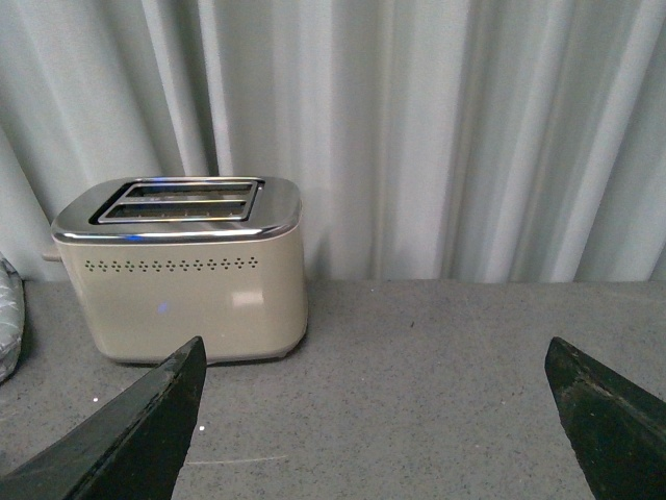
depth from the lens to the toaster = 401 mm
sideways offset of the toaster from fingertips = 165 mm left
